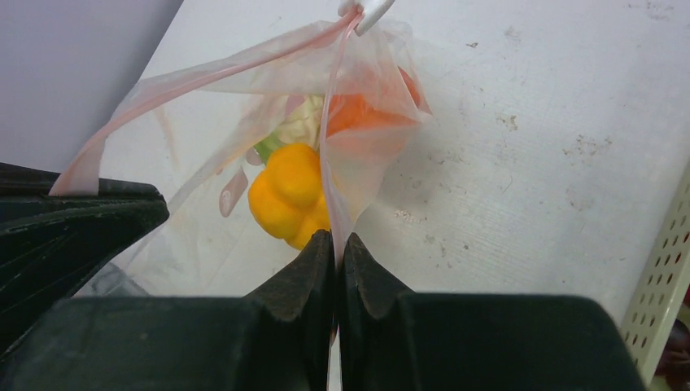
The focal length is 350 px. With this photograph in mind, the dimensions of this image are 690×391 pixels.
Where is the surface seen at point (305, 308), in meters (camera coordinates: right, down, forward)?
(-0.007, 0.022, 0.069)

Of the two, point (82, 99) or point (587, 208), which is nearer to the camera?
point (587, 208)

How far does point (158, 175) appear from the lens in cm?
46.0

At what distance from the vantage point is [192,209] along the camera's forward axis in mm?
437

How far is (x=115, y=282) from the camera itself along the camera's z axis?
0.438m

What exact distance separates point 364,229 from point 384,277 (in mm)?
269

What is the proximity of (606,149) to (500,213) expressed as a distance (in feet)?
0.342

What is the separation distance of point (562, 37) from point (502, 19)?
0.200ft

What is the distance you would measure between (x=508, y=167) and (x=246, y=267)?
11.44 inches

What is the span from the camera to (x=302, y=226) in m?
0.266

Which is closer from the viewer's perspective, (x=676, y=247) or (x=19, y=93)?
(x=676, y=247)

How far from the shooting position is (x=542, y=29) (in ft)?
1.142

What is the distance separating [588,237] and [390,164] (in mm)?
185

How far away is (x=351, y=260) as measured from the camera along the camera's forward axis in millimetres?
104

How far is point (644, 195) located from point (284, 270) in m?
0.327

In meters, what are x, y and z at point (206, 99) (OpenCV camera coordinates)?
(-0.176, -0.123, 0.456)

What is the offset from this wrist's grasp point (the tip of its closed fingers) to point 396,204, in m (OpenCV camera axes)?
(0.058, -0.009, 0.206)

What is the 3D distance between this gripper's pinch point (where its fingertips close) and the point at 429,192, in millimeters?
218

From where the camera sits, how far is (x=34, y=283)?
118mm

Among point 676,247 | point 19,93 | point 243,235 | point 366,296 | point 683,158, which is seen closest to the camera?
point 366,296

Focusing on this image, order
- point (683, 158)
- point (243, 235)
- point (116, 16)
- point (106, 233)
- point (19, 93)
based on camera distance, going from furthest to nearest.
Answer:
point (116, 16) → point (19, 93) → point (243, 235) → point (683, 158) → point (106, 233)

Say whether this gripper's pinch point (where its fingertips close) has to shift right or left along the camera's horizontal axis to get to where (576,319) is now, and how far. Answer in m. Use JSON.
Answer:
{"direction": "right", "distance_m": 0.025}

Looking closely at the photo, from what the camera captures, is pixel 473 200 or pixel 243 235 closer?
pixel 473 200

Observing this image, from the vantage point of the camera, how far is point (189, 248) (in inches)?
16.79

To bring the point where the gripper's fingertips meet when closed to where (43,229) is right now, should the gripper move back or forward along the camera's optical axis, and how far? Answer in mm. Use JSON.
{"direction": "back", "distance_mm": 40}

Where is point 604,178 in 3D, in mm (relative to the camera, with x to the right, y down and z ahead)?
(225, -14, 300)

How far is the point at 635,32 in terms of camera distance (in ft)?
1.046
